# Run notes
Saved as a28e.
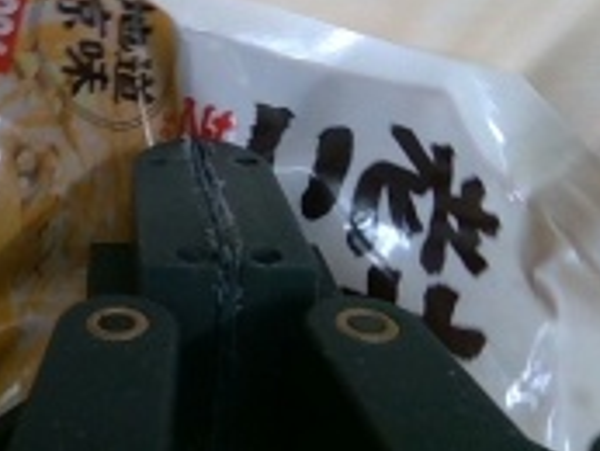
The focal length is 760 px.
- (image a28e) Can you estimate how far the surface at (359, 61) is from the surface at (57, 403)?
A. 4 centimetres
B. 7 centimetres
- B. 7 centimetres
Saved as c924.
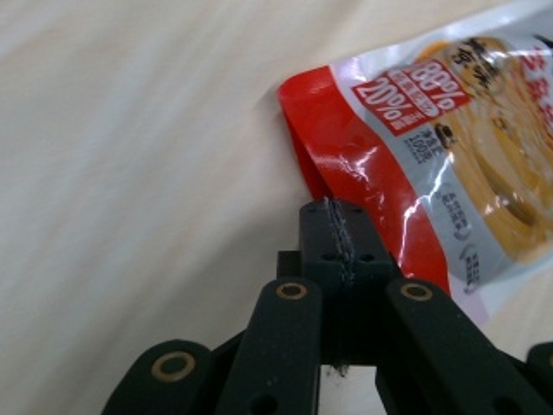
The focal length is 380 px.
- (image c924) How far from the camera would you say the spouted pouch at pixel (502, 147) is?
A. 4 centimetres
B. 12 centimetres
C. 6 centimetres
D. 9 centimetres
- B. 12 centimetres
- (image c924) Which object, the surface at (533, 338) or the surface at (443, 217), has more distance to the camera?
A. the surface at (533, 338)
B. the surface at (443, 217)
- A. the surface at (533, 338)
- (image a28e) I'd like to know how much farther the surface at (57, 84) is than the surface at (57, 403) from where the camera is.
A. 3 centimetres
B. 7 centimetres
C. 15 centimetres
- A. 3 centimetres
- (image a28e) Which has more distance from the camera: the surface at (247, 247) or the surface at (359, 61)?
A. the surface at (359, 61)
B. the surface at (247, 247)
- A. the surface at (359, 61)
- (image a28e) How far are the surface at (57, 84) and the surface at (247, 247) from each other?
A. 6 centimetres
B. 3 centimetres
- B. 3 centimetres
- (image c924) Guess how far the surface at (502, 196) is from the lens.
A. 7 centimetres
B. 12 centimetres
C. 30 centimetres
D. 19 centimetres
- B. 12 centimetres
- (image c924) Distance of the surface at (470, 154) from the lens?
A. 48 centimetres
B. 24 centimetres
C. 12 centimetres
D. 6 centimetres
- C. 12 centimetres
